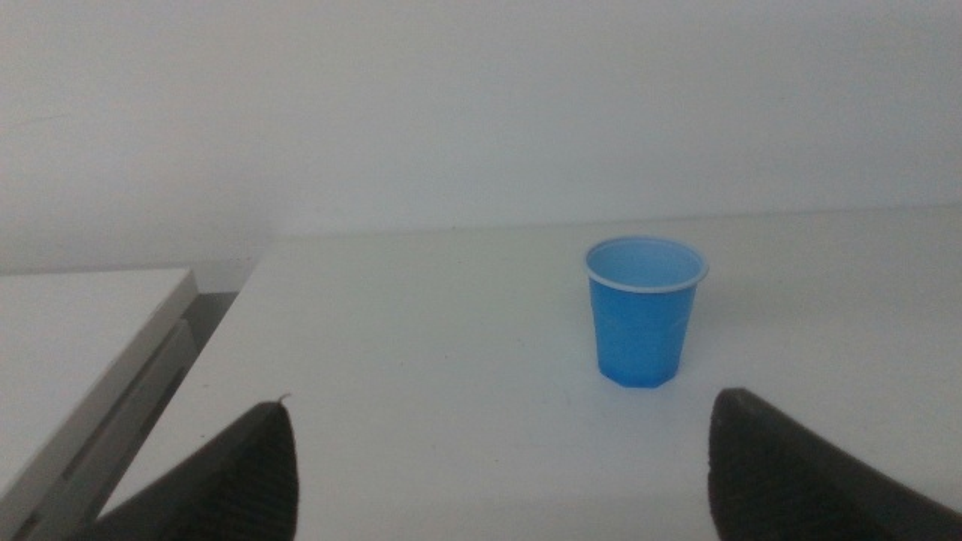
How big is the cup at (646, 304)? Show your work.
Physical size: about 9.2 cm
Edge pixels: (646, 236), (646, 386)
Size in pixels = 386 - 236 = 150 px
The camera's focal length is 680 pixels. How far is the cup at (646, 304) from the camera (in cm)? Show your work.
Distance from the camera = focal length * physical size / size in pixels = 680 * 9.2 / 150 = 41.7 cm
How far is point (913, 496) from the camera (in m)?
0.081
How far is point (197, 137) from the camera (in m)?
0.604
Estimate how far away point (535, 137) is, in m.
0.605
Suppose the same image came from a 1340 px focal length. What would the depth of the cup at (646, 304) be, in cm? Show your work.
Distance from the camera = focal length * physical size / size in pixels = 1340 * 9.2 / 150 = 82.2 cm
